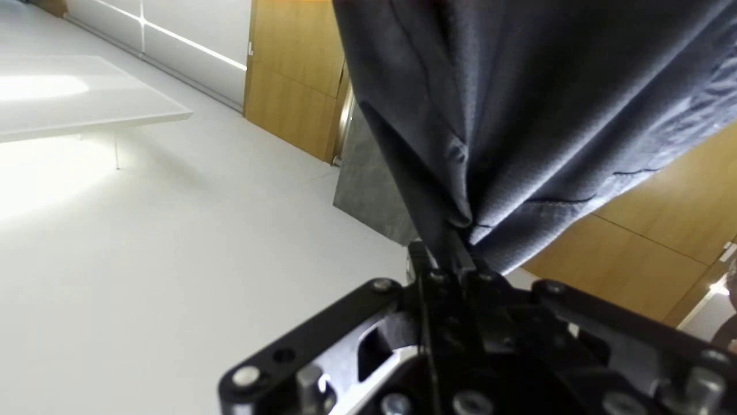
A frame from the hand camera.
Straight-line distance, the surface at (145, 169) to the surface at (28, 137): 76 centimetres.
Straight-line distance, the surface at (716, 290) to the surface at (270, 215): 241 centimetres.
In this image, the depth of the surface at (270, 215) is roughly 235 centimetres.
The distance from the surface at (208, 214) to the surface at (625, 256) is 232 centimetres.
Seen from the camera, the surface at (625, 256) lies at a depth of 215 centimetres.
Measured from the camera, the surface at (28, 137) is 170 centimetres away.
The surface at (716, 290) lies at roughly 201 centimetres from the camera.
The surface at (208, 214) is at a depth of 222 centimetres.
